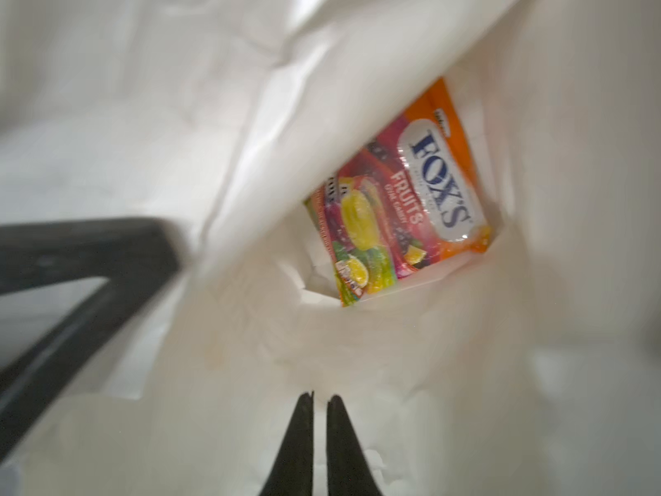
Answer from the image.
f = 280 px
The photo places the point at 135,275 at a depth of 6.5 cm.
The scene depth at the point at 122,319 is 6.8 cm.
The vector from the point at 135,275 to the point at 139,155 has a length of 2.7 cm.
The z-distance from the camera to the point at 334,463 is 6.7 cm.
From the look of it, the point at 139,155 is 6.2 cm from the camera.
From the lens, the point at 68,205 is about 6.2 cm away.
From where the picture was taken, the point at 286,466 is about 6.2 cm away.
